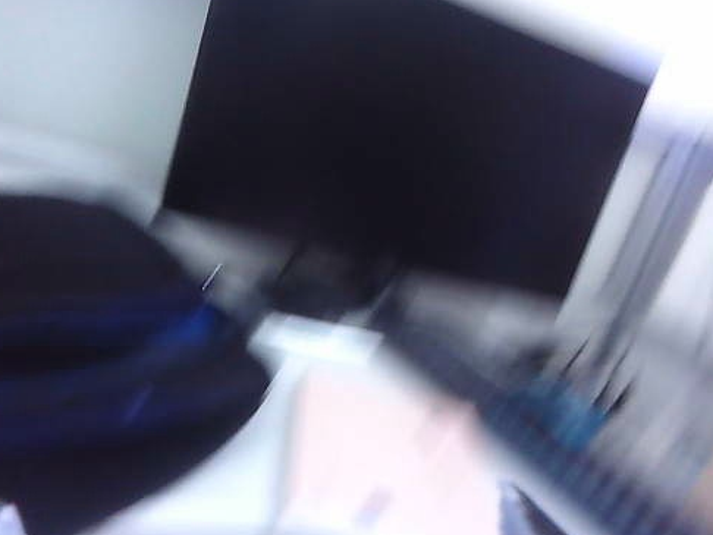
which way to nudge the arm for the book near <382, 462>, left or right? right
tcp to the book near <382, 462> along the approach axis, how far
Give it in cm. about 30.2 cm
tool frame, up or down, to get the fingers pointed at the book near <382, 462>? down
